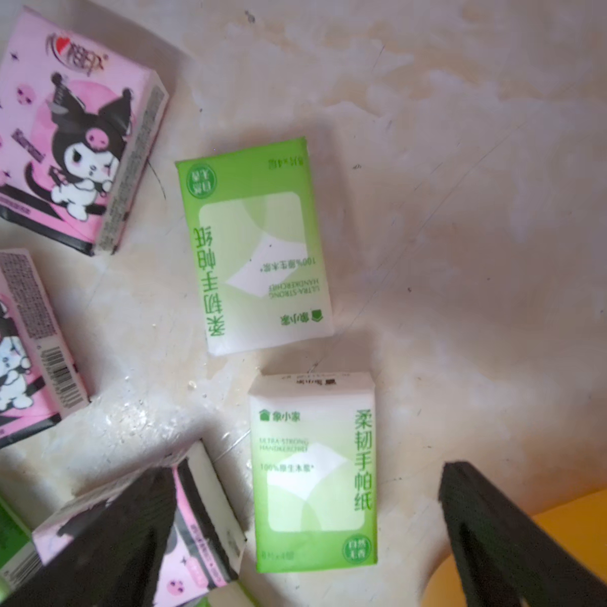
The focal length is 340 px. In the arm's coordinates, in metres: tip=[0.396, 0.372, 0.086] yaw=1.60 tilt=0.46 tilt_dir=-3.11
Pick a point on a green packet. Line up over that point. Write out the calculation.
Green packet: at (312, 414)
Where the gripper would land: (303, 431)
Error right in the image ~ 0.003 m
Error up in the image ~ 0.008 m
Image right, in the arm's axes = (cos(yaw), sin(yaw)) = (cos(1.60), sin(1.60)) = (-0.029, 1.000)
Image up, in the arm's axes = (-sin(yaw), cos(yaw)) = (-1.000, -0.029)
Move = error right * image right + error up * image up = 0.003 * (-0.029, 1.000) + 0.008 * (-1.000, -0.029) = (-0.008, 0.003) m
New position = tip + move = (0.396, 0.372) + (-0.008, 0.003) = (0.388, 0.375) m
Distance to move = sqrt((-0.008)**2 + 0.003**2) = 0.009 m
Lined up to begin with (within 0.02 m)? 0.009 < 0.02, so yes
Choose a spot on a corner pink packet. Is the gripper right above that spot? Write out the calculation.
Corner pink packet: at (73, 115)
Where the gripper would land: (303, 431)
Error right in the image ~ -0.089 m
Error up in the image ~ 0.117 m
Image right, in the arm's axes = (cos(yaw), sin(yaw)) = (cos(1.60), sin(1.60)) = (-0.029, 1.000)
Image up, in the arm's axes = (-sin(yaw), cos(yaw)) = (-1.000, -0.029)
Move = error right * image right + error up * image up = -0.089 * (-0.029, 1.000) + 0.117 * (-1.000, -0.029) = (-0.114, -0.092) m
New position = tip + move = (0.396, 0.372) + (-0.114, -0.092) = (0.282, 0.280) m
Distance to move = sqrt((-0.114)**2 + (-0.092)**2) = 0.146 m
Lined up (within 0.02 m)? 0.146 >= 0.02, so no
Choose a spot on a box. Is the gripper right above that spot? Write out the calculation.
Box: at (248, 197)
Where the gripper would land: (303, 431)
Error right in the image ~ -0.021 m
Error up in the image ~ 0.088 m
Image right, in the arm's axes = (cos(yaw), sin(yaw)) = (cos(1.60), sin(1.60)) = (-0.029, 1.000)
Image up, in the arm's axes = (-sin(yaw), cos(yaw)) = (-1.000, -0.029)
Move = error right * image right + error up * image up = -0.021 * (-0.029, 1.000) + 0.088 * (-1.000, -0.029) = (-0.087, -0.024) m
New position = tip + move = (0.396, 0.372) + (-0.087, -0.024) = (0.309, 0.348) m
Distance to move = sqrt((-0.087)**2 + (-0.024)**2) = 0.090 m
Lined up (within 0.02 m)? 0.090 >= 0.02, so no
